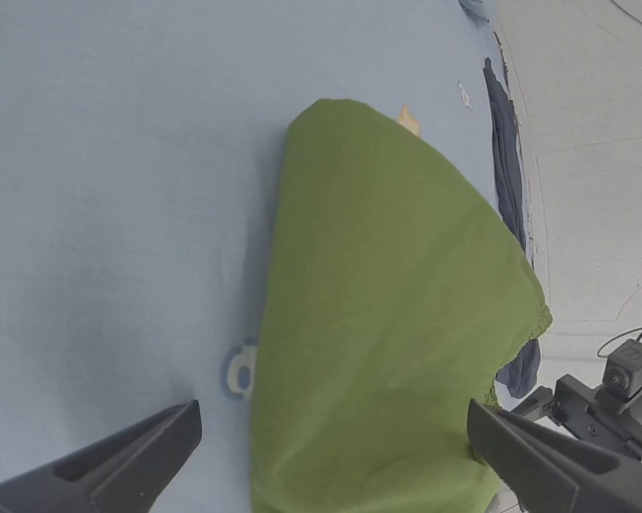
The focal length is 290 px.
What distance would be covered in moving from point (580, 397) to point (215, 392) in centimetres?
28.0

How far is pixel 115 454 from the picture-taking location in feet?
0.171

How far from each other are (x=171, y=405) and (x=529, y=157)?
1.014m

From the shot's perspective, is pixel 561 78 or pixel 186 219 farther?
pixel 561 78

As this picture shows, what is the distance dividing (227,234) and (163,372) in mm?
52

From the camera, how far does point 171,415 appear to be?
7.4cm

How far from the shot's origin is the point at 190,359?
0.091m

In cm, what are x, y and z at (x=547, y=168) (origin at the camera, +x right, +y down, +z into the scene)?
(66.4, -26.6, 70.2)

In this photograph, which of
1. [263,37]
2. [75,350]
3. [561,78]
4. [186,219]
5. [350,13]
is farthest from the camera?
[561,78]

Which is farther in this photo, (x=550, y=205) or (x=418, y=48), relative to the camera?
(x=550, y=205)

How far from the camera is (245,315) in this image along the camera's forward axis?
0.107 metres

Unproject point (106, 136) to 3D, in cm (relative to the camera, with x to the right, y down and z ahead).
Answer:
(-6.7, -3.8, 7.6)

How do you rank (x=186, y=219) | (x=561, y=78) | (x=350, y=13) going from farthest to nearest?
(x=561, y=78) → (x=350, y=13) → (x=186, y=219)

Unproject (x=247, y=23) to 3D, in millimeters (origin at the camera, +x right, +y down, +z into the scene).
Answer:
(-36, -110, 114)

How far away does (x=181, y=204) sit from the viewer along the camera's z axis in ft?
0.306

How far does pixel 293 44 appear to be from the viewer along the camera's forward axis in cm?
13.4

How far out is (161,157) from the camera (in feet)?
0.291

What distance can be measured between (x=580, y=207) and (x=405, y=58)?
0.763 m

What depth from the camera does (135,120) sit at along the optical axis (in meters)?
0.082

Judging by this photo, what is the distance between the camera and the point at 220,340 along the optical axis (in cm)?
9.9

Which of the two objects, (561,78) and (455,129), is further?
(561,78)

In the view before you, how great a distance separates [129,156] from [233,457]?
113mm

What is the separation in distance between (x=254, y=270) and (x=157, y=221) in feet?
0.132
